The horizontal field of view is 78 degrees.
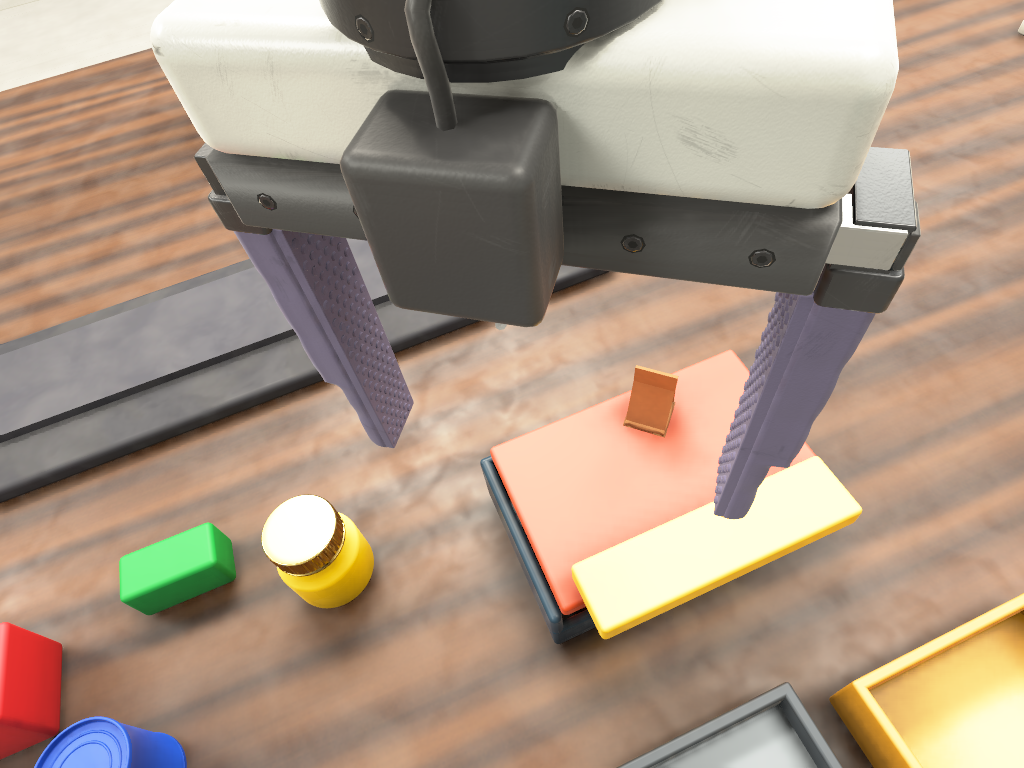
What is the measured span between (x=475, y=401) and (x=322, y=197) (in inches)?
15.39

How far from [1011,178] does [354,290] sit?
0.69 meters

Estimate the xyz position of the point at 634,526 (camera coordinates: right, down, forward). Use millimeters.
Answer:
(73, 85, 380)

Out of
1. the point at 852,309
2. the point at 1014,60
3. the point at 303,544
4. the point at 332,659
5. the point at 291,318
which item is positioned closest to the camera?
the point at 852,309

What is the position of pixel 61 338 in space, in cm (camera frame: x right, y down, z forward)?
(-41.4, -4.2, 58.6)

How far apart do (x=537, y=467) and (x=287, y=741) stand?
226mm

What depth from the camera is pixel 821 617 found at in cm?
39.8

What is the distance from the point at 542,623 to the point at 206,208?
1.968ft

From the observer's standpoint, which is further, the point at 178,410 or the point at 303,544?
the point at 178,410

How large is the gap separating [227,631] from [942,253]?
2.148 feet

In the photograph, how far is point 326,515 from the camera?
39.7cm

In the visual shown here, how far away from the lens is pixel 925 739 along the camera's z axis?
0.35 metres

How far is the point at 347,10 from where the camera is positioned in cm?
9.7

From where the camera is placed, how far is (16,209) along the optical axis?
2.521 feet

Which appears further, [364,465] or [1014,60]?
[1014,60]

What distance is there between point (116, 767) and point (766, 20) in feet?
1.42

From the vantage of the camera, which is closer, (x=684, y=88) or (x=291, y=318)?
(x=684, y=88)

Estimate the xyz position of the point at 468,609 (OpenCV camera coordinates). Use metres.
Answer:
(-0.029, 0.150, 0.425)

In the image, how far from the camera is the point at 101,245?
707 mm

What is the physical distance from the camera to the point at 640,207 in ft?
0.39

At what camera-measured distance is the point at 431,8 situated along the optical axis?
3.48 inches

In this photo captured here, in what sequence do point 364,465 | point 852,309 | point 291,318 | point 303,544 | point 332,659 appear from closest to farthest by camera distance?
point 852,309 → point 291,318 → point 303,544 → point 332,659 → point 364,465

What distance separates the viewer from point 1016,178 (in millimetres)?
611
